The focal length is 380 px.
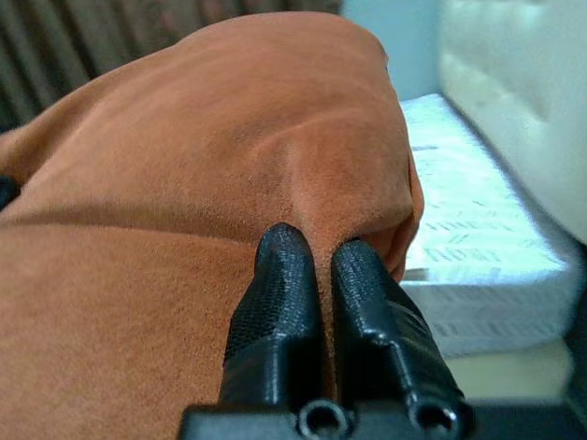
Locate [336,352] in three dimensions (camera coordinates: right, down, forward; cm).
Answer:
(0.8, 2.5, 7.0)

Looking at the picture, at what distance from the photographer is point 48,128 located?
195 millimetres

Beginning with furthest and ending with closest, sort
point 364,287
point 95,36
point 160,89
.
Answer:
1. point 95,36
2. point 160,89
3. point 364,287

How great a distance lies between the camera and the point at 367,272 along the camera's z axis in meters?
0.075

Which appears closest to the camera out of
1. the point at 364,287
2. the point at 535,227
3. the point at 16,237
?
the point at 364,287

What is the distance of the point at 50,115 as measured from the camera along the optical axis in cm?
20.5

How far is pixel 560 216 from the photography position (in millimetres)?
529

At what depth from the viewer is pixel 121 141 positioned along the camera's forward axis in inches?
6.21

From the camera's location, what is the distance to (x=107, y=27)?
1244mm

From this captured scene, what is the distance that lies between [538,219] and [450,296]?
210 mm

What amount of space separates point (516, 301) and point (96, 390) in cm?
60.0

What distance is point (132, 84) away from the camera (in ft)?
0.674

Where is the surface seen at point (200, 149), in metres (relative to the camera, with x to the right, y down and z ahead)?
(-0.034, -0.025, 0.137)

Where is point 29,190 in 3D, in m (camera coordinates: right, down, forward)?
(-0.107, -0.012, 0.154)

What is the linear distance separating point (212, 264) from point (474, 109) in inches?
37.11

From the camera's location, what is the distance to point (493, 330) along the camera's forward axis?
578mm

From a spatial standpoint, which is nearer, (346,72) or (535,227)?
(346,72)

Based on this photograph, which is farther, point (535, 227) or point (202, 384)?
point (535, 227)

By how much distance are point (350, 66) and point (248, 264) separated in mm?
140

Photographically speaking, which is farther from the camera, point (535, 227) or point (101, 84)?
point (535, 227)

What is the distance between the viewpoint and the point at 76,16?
48.75 inches

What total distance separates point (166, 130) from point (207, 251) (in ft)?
0.209
